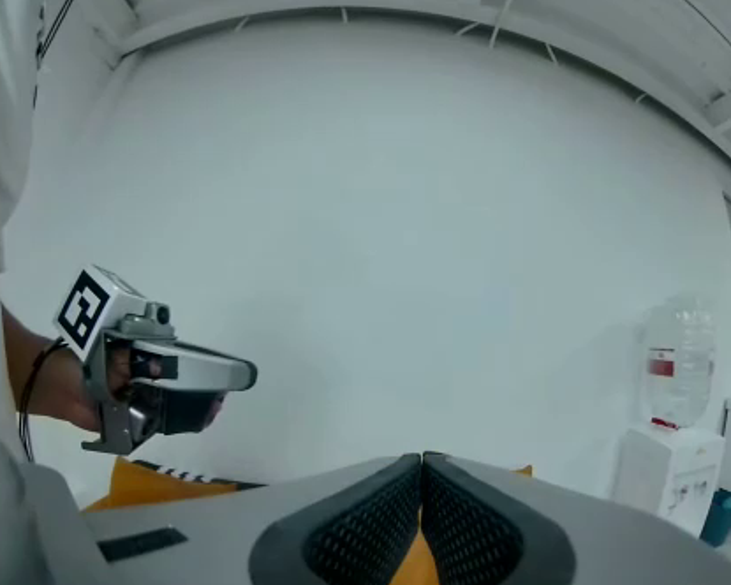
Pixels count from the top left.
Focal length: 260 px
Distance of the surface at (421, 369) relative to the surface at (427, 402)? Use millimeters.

115 mm

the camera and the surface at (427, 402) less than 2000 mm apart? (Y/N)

Y

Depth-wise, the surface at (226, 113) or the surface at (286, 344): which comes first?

The surface at (286, 344)

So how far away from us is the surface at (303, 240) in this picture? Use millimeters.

928 mm

